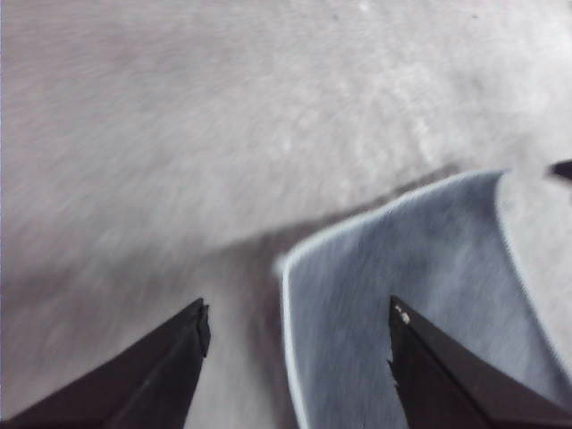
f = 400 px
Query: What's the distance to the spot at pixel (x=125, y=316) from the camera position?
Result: 0.162 meters.
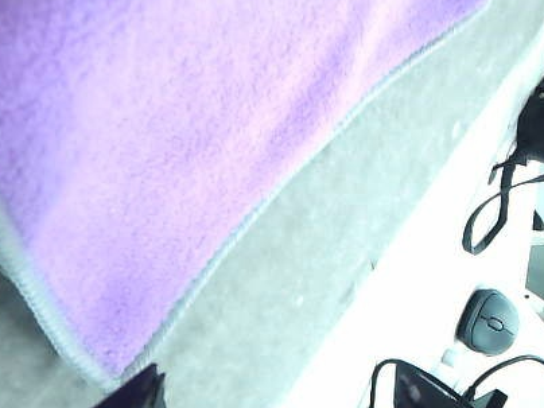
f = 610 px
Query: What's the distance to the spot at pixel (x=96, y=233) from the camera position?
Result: 0.151 meters.
